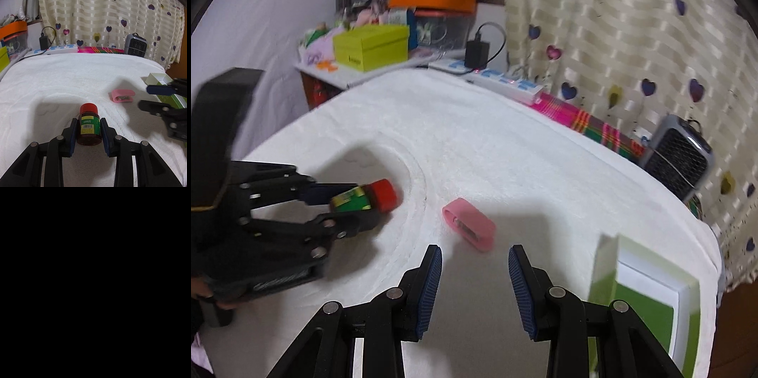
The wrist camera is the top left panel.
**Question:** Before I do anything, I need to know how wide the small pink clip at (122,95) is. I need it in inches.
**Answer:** About 1.0 in across.

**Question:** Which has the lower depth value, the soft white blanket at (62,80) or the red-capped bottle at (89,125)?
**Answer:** The red-capped bottle is closer.

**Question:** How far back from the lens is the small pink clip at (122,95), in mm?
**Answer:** 158 mm from the camera.

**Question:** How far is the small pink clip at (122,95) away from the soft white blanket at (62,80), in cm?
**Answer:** approx 13.2 cm

